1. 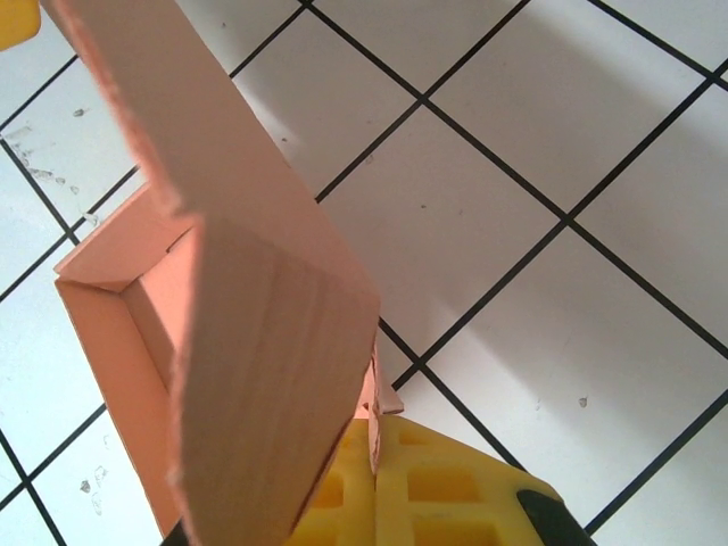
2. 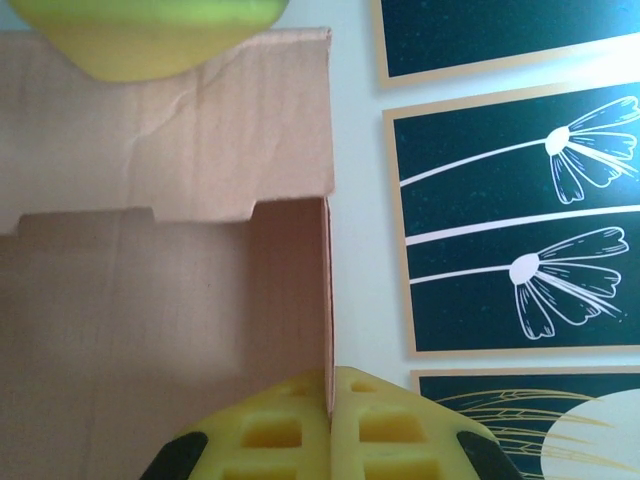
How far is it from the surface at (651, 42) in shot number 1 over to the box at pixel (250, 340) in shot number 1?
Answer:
Roughly 27.1 cm in a straight line.
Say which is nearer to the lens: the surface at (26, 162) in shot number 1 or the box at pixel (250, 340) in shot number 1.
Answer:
That would be the box at pixel (250, 340) in shot number 1.
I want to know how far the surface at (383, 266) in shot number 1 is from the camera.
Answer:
23.0 cm.
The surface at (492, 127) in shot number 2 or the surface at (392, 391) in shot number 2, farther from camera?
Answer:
The farther one is the surface at (492, 127) in shot number 2.
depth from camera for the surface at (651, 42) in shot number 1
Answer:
The depth is 22.7 cm.
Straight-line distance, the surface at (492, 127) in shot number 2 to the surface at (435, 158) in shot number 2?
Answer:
It's about 6.5 cm.
